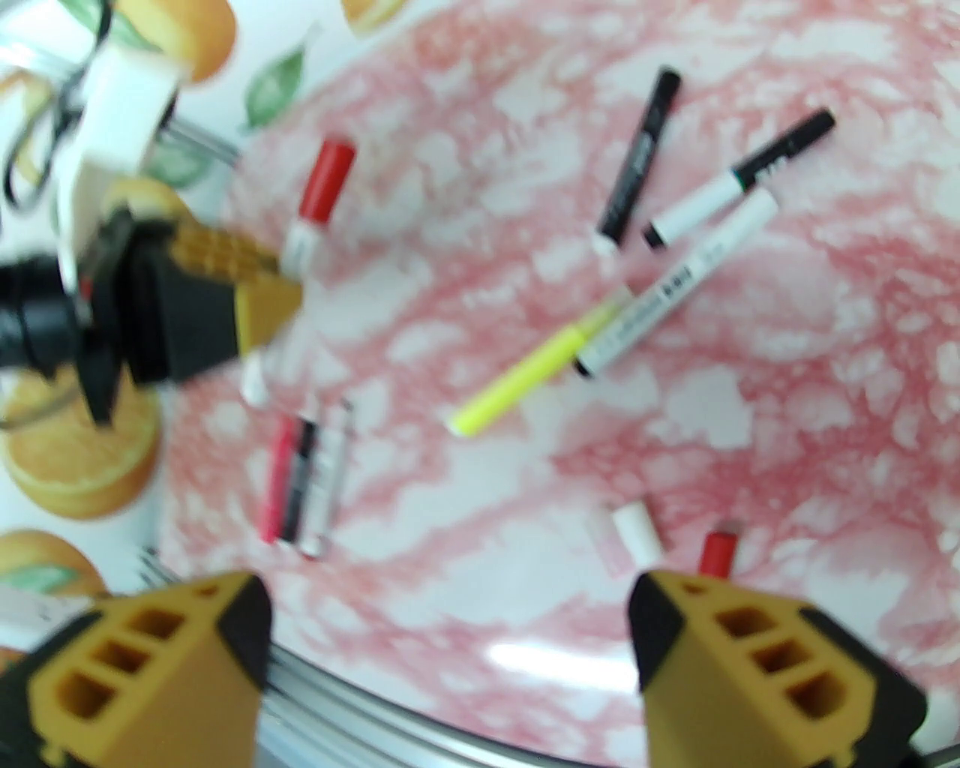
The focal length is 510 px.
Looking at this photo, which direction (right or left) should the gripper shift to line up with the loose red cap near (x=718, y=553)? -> right
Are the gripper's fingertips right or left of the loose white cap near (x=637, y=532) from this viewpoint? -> left
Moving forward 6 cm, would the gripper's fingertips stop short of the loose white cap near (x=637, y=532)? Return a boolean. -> true
